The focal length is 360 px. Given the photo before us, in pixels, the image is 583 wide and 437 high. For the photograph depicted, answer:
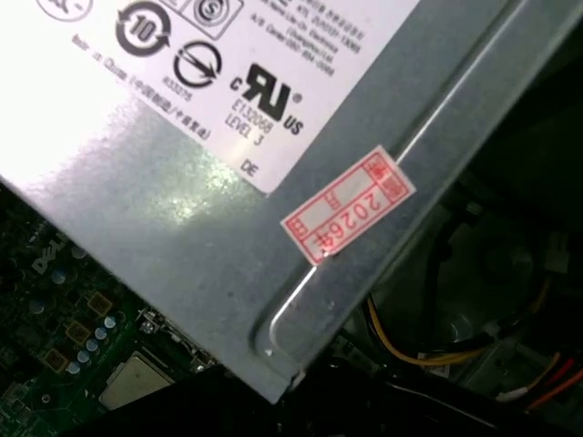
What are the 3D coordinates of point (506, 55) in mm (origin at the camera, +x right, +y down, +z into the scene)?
(26, -20, 42)

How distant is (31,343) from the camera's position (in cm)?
18.9

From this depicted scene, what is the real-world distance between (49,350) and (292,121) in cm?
19.9

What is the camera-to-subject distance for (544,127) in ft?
0.406

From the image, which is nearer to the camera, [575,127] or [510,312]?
[575,127]

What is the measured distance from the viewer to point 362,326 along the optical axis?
18.7 centimetres

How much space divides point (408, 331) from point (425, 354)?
0.057 m

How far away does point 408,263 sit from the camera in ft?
0.632

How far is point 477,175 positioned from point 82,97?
192mm

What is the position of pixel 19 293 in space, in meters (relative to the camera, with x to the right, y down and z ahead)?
(-0.144, 0.036, 0.190)

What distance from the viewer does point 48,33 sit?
0.146 ft

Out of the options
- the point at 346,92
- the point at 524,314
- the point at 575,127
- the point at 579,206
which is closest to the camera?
the point at 346,92

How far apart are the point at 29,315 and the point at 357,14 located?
22.0cm

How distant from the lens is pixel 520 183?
16.6cm

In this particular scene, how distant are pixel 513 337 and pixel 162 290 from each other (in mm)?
198

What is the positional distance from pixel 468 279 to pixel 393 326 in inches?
1.86

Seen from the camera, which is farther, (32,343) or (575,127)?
(32,343)

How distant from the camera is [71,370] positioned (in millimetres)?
180

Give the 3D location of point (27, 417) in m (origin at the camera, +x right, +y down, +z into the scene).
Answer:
(-0.138, 0.101, 0.188)

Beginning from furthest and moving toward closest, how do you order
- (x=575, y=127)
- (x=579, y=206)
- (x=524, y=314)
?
1. (x=524, y=314)
2. (x=579, y=206)
3. (x=575, y=127)

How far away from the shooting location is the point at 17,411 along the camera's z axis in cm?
18.8

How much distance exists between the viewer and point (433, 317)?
19.1cm
